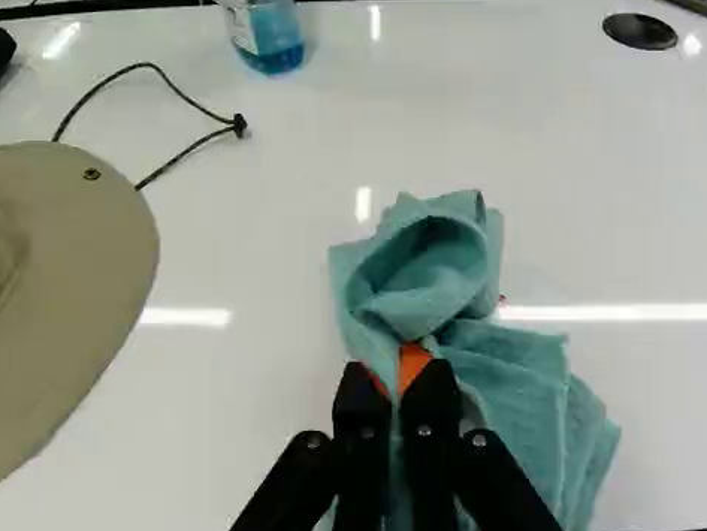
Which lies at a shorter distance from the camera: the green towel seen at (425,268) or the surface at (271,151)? green towel seen at (425,268)
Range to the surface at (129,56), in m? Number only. 0.453
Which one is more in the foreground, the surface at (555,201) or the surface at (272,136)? surface at (555,201)
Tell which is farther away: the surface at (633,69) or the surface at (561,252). surface at (633,69)
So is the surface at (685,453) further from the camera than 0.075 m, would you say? yes
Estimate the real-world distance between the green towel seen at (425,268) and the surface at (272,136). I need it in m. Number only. 0.248
